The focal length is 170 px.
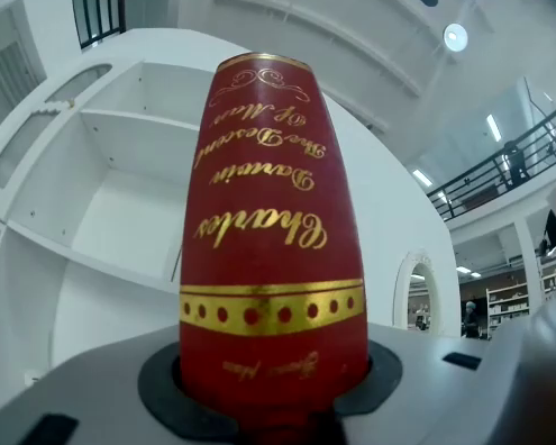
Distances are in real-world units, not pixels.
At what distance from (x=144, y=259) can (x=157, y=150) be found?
0.979ft

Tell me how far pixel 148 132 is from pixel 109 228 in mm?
302

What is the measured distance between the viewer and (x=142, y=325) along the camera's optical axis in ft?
1.034

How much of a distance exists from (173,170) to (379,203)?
3.431 feet

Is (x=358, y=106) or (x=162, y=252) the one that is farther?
(x=358, y=106)

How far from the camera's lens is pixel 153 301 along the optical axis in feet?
1.154

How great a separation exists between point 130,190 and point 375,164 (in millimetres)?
1422

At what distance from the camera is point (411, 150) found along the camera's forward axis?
385.5cm

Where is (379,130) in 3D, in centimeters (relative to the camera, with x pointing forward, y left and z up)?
(393.9, -271.5, 245.6)

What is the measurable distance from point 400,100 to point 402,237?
4.286m

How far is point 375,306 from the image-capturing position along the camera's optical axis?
0.650 metres

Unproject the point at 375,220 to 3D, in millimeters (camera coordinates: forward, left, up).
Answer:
(865, -533, 13)

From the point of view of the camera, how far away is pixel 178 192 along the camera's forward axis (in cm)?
48.5

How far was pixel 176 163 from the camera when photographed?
1.350 feet

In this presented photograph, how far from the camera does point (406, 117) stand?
3456 mm

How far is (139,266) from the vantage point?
0.365m

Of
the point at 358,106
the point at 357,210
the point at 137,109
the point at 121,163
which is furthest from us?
the point at 358,106

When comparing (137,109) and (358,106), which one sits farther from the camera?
(358,106)

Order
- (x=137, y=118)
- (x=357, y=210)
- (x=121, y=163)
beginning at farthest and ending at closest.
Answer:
(x=357, y=210) > (x=121, y=163) > (x=137, y=118)

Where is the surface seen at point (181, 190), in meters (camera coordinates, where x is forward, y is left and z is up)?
(0.492, 0.309, 0.107)

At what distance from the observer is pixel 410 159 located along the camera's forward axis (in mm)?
3993

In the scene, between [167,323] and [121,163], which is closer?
[167,323]

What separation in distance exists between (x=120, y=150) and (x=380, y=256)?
3.669ft
